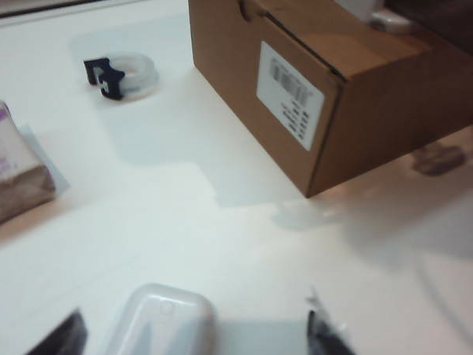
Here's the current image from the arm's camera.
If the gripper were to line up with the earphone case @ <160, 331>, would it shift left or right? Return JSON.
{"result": "left"}
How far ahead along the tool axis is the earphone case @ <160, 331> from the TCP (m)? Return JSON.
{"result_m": 0.041}
